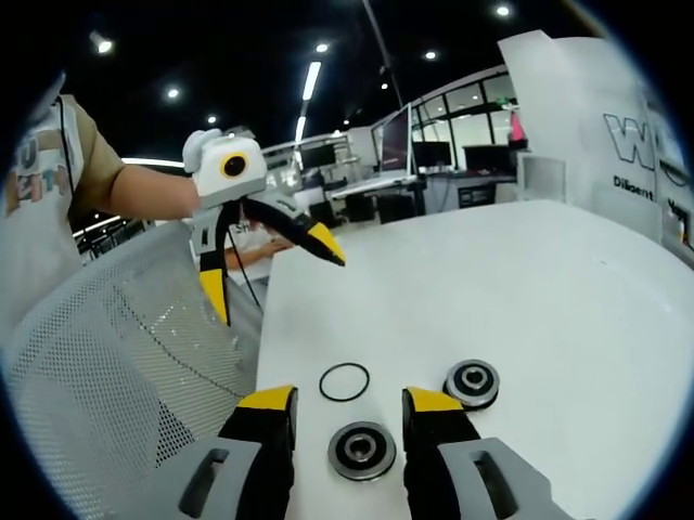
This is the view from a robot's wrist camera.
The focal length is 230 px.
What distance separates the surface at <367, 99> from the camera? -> 11 feet
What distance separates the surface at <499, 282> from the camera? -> 1 foot
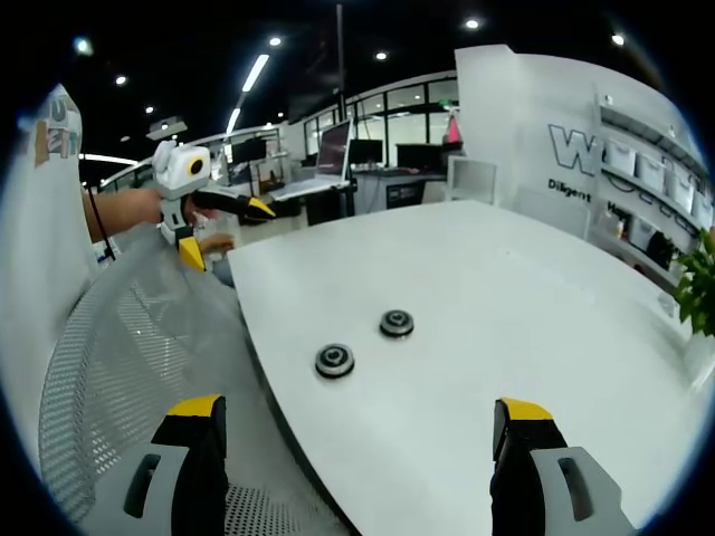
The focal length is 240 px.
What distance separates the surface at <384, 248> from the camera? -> 2 feet
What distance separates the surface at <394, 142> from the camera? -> 11 feet
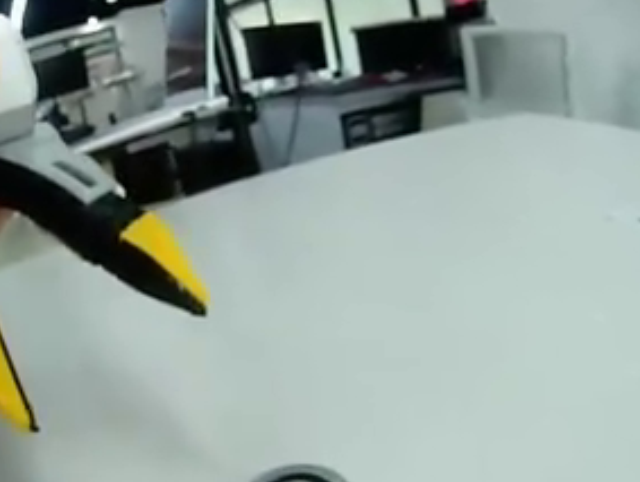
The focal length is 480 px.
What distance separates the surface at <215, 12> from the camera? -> 2 feet
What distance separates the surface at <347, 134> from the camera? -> 7 feet
